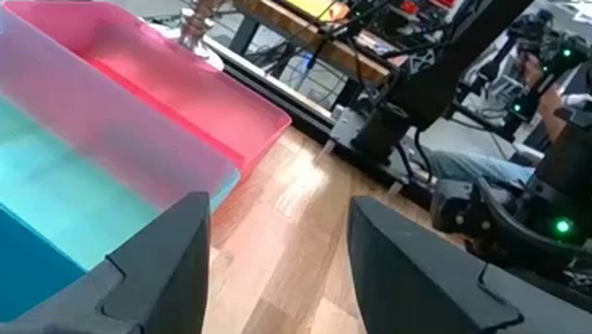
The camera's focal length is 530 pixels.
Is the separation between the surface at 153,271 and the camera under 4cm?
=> Nope.
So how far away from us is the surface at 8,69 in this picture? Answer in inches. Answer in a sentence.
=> In camera coordinates, the surface at 8,69 has a depth of 16.4in.
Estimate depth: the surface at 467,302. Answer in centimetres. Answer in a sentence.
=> The distance from the camera to the surface at 467,302 is 6.9cm.
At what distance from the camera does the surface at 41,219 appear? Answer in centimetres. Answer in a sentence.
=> The surface at 41,219 lies at roughly 33.3cm from the camera.
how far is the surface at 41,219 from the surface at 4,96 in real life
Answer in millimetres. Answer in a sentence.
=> The vector from the surface at 4,96 to the surface at 41,219 has a length of 150mm.
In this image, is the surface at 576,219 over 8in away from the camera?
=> Yep.
